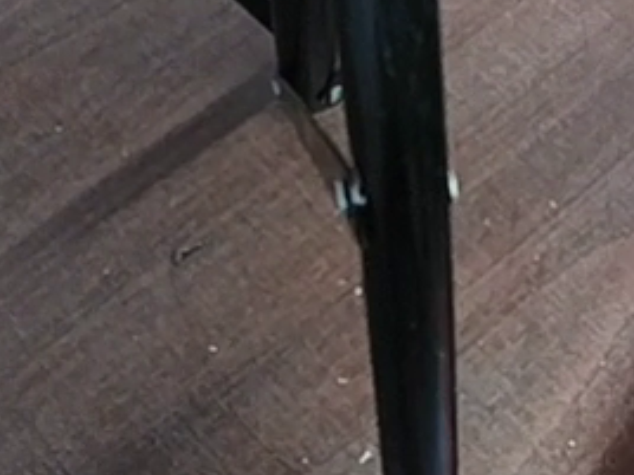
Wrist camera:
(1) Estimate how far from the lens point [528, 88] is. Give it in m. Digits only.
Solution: 0.277
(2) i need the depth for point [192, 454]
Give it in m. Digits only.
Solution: 0.225
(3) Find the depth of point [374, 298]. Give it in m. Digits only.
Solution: 0.110
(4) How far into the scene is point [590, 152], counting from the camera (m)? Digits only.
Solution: 0.265
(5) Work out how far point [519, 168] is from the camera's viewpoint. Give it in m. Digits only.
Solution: 0.263
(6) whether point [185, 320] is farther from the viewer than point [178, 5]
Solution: nope
